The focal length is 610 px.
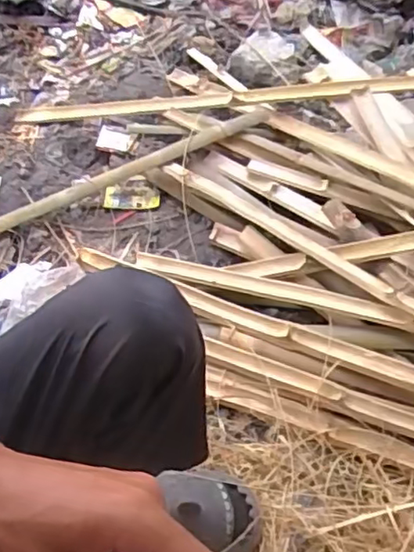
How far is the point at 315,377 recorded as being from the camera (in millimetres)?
933

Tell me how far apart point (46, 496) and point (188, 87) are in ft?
3.698

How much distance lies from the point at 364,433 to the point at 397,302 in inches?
8.09

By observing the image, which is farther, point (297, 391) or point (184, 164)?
point (184, 164)

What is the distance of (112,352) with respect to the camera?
1.487 feet

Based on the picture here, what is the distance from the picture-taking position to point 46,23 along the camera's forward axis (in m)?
1.364

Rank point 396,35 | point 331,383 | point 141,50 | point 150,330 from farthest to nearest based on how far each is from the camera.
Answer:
point 396,35 → point 141,50 → point 331,383 → point 150,330

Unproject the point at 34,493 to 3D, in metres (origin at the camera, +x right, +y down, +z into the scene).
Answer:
(-0.085, 0.107, 0.289)

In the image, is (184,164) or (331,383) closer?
(331,383)

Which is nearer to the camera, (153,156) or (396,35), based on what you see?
(153,156)

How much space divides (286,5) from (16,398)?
1302 mm

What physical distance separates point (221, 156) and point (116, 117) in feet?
0.790

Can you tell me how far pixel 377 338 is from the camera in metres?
0.980

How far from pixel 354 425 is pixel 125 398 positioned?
53.1cm

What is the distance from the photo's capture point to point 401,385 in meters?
0.919

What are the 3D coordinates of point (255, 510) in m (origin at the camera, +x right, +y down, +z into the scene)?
(0.067, 0.322, 0.832)

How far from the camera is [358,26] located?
1.516 meters

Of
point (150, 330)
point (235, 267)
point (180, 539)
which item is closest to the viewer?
point (180, 539)

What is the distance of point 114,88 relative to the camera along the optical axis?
1.303 meters

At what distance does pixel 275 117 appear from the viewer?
1214 millimetres

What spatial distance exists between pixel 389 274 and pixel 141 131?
556 millimetres

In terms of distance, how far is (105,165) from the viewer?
1193 millimetres

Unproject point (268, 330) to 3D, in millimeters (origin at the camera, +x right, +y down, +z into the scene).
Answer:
(97, 86, 974)
